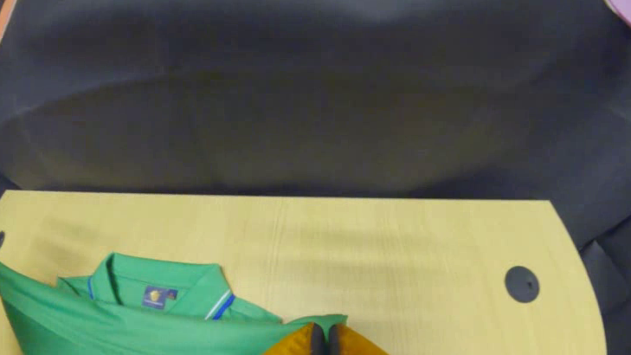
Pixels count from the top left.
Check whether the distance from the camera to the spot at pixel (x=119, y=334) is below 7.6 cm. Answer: nope
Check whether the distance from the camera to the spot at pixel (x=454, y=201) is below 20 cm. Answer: nope
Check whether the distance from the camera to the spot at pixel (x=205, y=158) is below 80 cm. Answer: yep
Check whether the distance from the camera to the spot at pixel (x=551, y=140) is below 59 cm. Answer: yep
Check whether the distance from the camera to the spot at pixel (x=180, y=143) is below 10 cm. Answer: nope
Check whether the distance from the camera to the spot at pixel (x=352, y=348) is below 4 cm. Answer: nope
